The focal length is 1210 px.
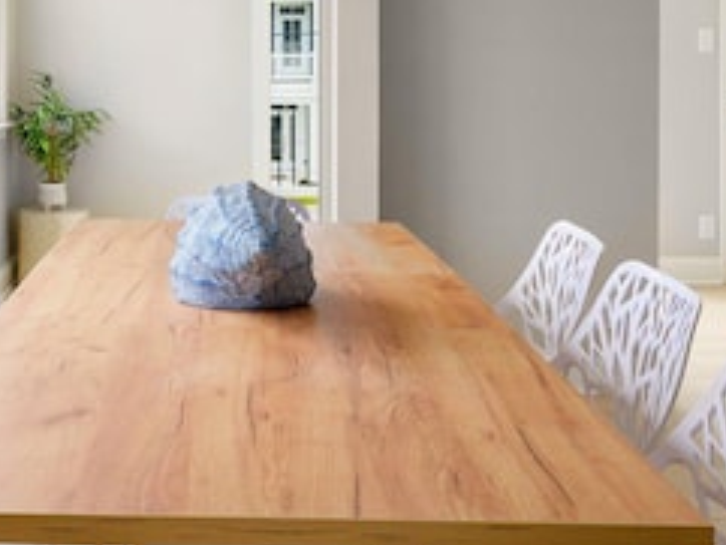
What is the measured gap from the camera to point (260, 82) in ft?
20.2

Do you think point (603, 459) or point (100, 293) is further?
point (100, 293)

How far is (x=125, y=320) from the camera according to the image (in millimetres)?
2000

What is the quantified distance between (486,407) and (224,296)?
66 centimetres

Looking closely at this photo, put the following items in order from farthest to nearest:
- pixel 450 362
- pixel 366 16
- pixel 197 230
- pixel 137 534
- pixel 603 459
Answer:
1. pixel 366 16
2. pixel 197 230
3. pixel 450 362
4. pixel 603 459
5. pixel 137 534

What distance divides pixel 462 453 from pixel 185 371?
18.4 inches

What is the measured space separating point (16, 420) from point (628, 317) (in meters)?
1.25

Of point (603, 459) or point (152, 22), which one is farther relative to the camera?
point (152, 22)

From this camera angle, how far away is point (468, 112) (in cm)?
442

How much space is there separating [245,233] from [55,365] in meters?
0.48

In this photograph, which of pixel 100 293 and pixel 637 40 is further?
pixel 637 40

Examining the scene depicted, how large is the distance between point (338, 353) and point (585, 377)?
734mm

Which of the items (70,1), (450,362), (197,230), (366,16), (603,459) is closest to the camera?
(603,459)

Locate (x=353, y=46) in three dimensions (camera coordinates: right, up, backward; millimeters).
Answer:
(-33, 799, -4229)

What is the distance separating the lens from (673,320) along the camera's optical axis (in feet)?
7.03

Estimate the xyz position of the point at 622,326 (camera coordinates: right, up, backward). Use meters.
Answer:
(0.48, -0.10, -2.33)

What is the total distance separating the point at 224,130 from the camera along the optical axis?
20.3 feet

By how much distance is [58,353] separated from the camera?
177cm

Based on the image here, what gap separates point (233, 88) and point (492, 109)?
2.10 m

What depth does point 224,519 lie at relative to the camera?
1179 mm

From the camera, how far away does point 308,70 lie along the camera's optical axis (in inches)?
245

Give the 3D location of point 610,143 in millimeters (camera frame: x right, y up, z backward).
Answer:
(891, 478, -4483)

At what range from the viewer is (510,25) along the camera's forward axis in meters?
4.36
